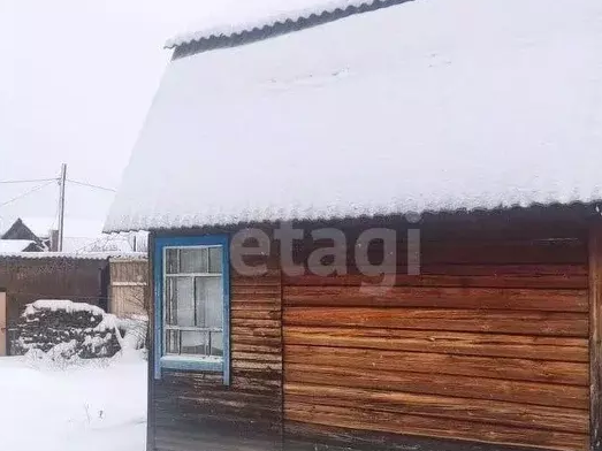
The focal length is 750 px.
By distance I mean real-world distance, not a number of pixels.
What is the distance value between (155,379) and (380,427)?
320 cm

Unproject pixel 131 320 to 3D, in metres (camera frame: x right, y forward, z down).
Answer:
(-4.77, 21.16, 2.69)

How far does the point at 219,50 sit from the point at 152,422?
499cm

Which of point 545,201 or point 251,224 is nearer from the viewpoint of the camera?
point 545,201

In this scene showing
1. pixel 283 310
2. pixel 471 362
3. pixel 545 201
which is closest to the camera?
pixel 545 201

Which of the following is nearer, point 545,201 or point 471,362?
point 545,201

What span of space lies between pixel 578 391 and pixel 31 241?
148ft

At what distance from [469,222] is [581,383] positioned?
1780 millimetres

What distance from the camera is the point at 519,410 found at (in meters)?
6.84

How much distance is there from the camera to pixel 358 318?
7.88 meters

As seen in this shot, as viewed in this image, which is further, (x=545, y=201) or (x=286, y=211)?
(x=286, y=211)

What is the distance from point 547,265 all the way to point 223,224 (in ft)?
11.3

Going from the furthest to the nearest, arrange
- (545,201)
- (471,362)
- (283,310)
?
(283,310) > (471,362) > (545,201)

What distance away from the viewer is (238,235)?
8.71 metres

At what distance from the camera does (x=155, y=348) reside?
30.8ft

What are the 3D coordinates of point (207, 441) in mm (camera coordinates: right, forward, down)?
(-1124, 8972, 2610)

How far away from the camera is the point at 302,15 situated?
9.40m

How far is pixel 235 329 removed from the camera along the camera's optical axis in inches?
345

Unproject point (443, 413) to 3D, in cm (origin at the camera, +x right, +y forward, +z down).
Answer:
(141, 726, 186)

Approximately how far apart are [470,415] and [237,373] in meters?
2.89

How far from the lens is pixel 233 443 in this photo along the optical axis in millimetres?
8782

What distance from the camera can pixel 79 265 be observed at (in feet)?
71.1

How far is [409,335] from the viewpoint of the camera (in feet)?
24.7
